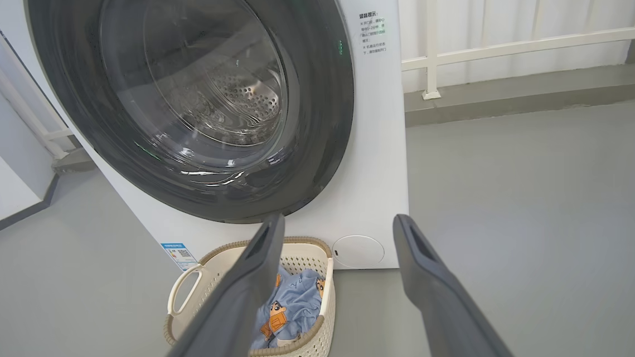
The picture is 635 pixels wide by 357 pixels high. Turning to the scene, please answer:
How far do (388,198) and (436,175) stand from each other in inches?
16.99

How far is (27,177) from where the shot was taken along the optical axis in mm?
1252

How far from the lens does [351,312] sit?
1.709 ft

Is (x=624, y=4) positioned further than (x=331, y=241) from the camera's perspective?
Yes

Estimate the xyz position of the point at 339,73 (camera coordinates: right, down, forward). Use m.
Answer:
(0.025, -0.119, 0.312)

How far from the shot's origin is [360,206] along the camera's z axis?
1.559 ft

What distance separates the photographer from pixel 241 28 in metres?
0.384

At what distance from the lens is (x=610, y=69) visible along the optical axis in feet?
3.244

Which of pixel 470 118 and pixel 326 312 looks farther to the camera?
pixel 470 118

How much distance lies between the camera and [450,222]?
0.646m

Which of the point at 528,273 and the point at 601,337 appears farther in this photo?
the point at 528,273

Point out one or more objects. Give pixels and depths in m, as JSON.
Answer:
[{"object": "white washing machine", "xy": [372, 145], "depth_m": 0.405}, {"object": "cream basket", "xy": [207, 262], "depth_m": 0.553}, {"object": "light blue cartoon-print clothes", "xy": [291, 300], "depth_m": 0.435}]

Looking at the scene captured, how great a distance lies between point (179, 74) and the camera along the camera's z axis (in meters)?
0.458

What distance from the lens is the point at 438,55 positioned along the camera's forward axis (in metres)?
1.033

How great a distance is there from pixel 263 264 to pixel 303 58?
303 mm

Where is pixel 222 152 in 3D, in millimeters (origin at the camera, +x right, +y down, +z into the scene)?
(-170, -47, 508)

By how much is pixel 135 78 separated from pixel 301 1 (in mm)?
316

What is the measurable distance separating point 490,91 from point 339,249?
3.160 ft
